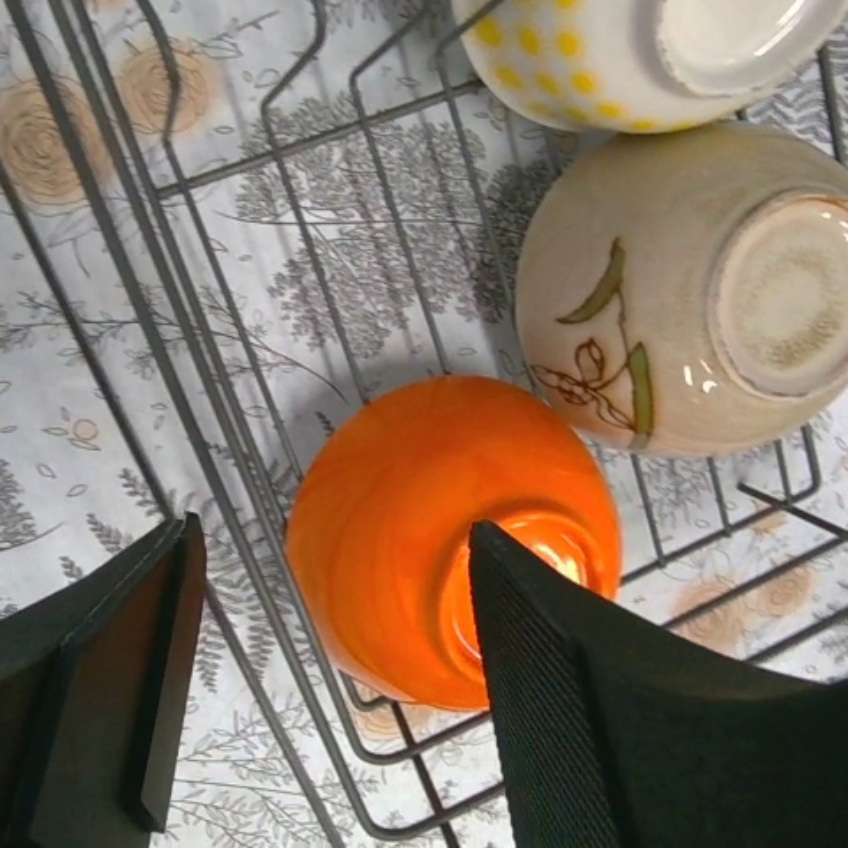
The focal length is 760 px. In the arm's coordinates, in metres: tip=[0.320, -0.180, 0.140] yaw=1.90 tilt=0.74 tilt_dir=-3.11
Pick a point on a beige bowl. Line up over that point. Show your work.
Beige bowl: pixel (700, 274)
Where the gripper would land: (243, 423)
Gap right in the image ~ 0.117 m
Gap up in the image ~ 0.051 m
Image right, in the arm's axes = (cos(yaw), sin(yaw)) = (cos(1.90), sin(1.90)) = (-0.323, 0.946)
Image up, in the arm's axes = (-sin(yaw), cos(yaw)) = (-0.946, -0.323)
Move = gap right * image right + gap up * image up = 0.117 * (-0.323, 0.946) + 0.051 * (-0.946, -0.323) = (-0.086, 0.094) m
New position = tip + move = (0.320, -0.180) + (-0.086, 0.094) = (0.234, -0.086) m
Length of the move = sqrt((-0.086)**2 + 0.094**2) = 0.127 m
Already lined up (within 0.02 m)? 0.127 >= 0.02, so no
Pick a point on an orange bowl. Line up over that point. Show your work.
Orange bowl: pixel (456, 454)
Where the gripper would land: (243, 423)
Gap right in the image ~ 0.053 m
Gap up in the image ~ 0.000 m
Image right, in the arm's axes = (cos(yaw), sin(yaw)) = (cos(1.90), sin(1.90)) = (-0.323, 0.946)
Image up, in the arm's axes = (-sin(yaw), cos(yaw)) = (-0.946, -0.323)
Move = gap right * image right + gap up * image up = 0.053 * (-0.323, 0.946) + 0.000 * (-0.946, -0.323) = (-0.017, 0.050) m
New position = tip + move = (0.320, -0.180) + (-0.017, 0.050) = (0.303, -0.130) m
Length of the move = sqrt((-0.017)**2 + 0.050**2) = 0.053 m
Already lined up (within 0.02 m)? 0.053 >= 0.02, so no
